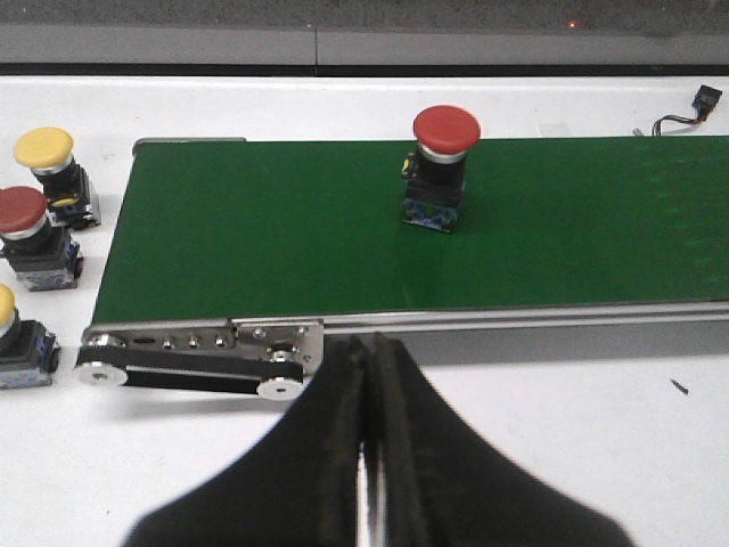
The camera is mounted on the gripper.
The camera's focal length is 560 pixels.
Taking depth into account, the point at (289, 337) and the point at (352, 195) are 10.7 centimeters apart.
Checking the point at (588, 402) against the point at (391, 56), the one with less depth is the point at (588, 402).
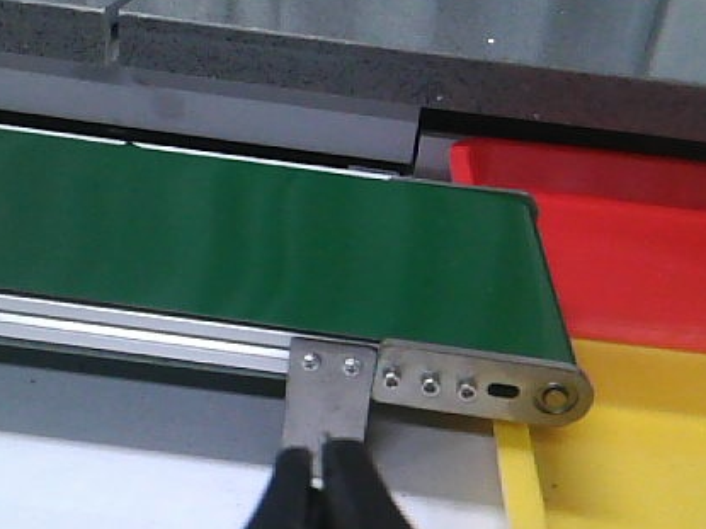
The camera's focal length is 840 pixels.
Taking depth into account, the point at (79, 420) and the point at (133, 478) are 4.3 centimeters apart.
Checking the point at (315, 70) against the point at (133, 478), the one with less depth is the point at (133, 478).
